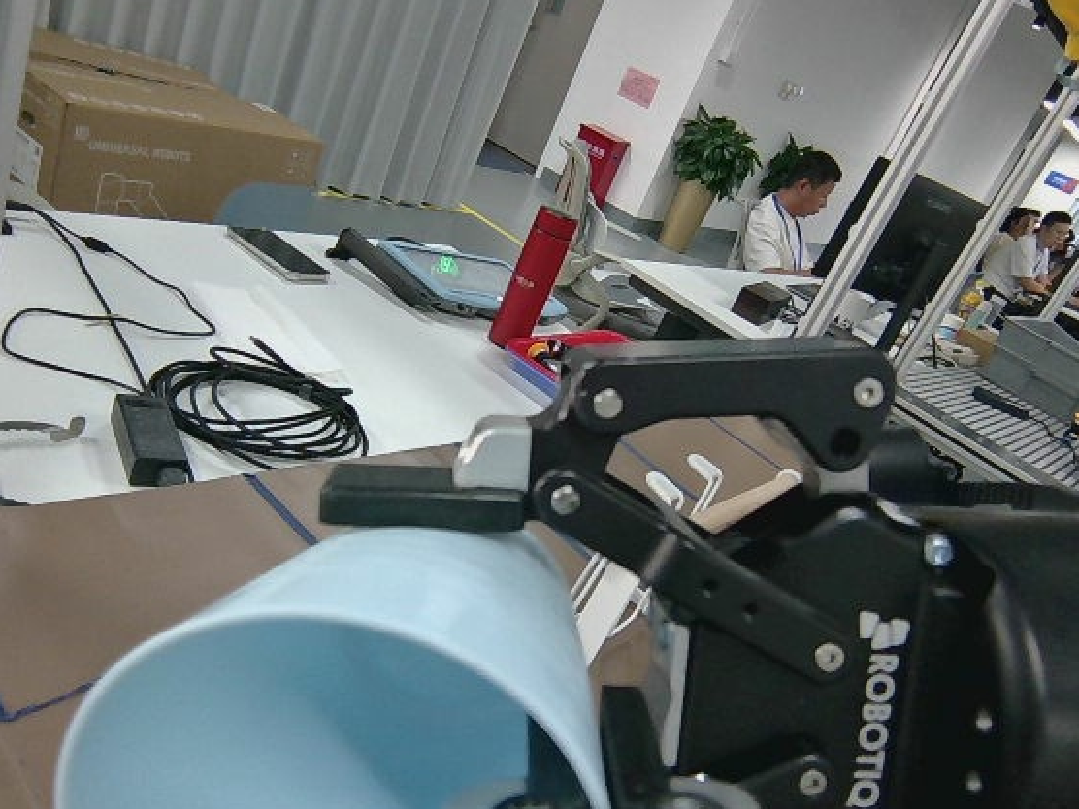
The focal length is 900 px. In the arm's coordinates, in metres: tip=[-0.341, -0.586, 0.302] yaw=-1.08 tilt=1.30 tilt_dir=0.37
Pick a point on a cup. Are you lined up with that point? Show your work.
Cup: pixel (350, 685)
Spot straight below the gripper: below the picture
Error right in the picture ≈ -0.043 m
Error up in the picture ≈ 0.021 m
Picture right, in the arm's axes = (cos(yaw), sin(yaw)) = (cos(-1.08), sin(-1.08)) = (0.471, -0.882)
Picture up, in the arm's axes = (-sin(yaw), cos(yaw)) = (0.882, 0.471)
Move = error right × picture right + error up × picture up = -0.043 × (0.471, -0.882) + 0.021 × (0.882, 0.471) = (-0.002, 0.048) m
Target = tip + move = (-0.341, -0.586) + (-0.002, 0.048) = (-0.343, -0.538) m
Distance to move = √((-0.002)² + 0.048²) = 0.048 m
Lined up (within 0.02 m)? 0.048 ≥ 0.02, so no
